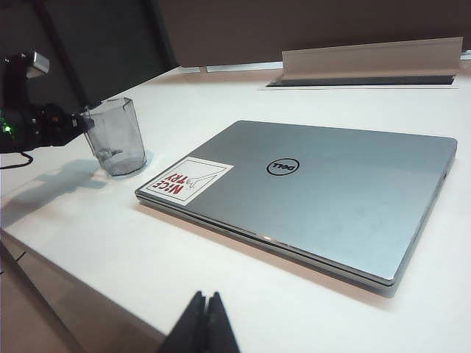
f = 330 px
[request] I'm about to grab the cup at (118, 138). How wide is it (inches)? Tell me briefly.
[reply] The span of the cup at (118, 138) from edge to edge is 3.0 in.
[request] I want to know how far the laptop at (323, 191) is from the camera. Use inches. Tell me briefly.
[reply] The z-distance from the camera to the laptop at (323, 191) is 13.6 in.
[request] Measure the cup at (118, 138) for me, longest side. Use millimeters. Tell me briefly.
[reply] Measured end to end, the cup at (118, 138) is approximately 115 mm.
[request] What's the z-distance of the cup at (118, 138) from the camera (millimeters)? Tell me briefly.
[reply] From the viewpoint of this photo, the cup at (118, 138) is 492 mm away.
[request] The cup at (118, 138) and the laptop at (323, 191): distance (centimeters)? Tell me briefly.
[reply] Measured in 3D, the distance from the cup at (118, 138) to the laptop at (323, 191) is 31.0 cm.
